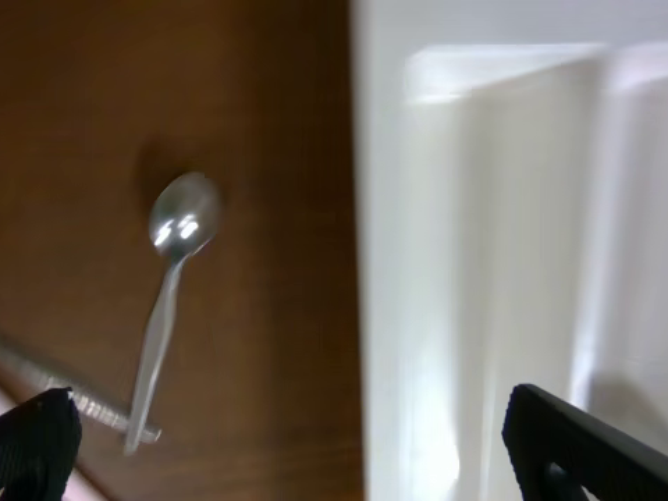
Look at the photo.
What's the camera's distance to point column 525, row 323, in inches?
It's roughly 9.6 inches from the lens.
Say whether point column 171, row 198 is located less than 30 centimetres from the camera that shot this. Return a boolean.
true
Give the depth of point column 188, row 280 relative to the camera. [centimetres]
Its depth is about 20.6 centimetres.
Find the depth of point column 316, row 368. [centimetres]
Point column 316, row 368 sits about 22.9 centimetres away.
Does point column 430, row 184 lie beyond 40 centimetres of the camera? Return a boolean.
false
